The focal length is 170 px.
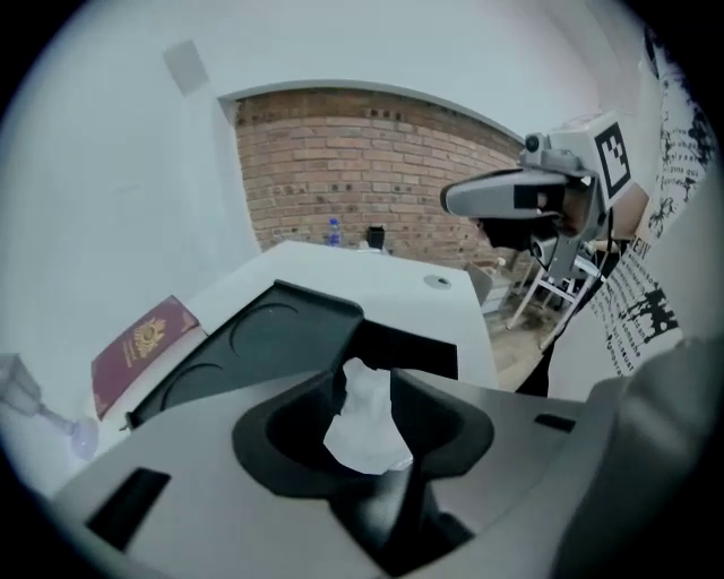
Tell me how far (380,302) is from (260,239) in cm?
109.2

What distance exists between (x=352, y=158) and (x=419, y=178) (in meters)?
0.471

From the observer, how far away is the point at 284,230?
107.2cm

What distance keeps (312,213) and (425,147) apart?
883mm

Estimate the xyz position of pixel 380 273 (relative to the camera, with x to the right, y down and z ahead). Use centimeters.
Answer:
(5.2, -4.2, 47.1)

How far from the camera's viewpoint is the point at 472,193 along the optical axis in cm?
12.1

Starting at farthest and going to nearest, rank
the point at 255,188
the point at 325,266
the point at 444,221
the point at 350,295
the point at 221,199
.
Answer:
the point at 444,221
the point at 255,188
the point at 221,199
the point at 325,266
the point at 350,295

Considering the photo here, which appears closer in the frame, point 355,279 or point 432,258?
point 355,279

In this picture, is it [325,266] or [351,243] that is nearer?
[325,266]

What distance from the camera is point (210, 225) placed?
71.6 centimetres

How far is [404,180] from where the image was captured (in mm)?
1026

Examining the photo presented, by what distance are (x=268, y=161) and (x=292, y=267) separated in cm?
84.8

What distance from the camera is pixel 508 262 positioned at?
1.659 m

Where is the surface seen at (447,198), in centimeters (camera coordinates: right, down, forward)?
(7.8, -8.2, 13.7)

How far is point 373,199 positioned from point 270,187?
668mm

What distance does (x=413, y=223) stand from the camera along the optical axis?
121.7cm

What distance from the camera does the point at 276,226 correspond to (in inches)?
41.17

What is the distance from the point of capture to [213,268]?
2.623 ft

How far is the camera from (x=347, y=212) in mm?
1089

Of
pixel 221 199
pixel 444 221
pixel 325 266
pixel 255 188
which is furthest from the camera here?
pixel 444 221

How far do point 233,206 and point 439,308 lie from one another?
3.663 feet

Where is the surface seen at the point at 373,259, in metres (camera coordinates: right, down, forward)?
(0.038, -0.092, 0.537)

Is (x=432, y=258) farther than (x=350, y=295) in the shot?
Yes
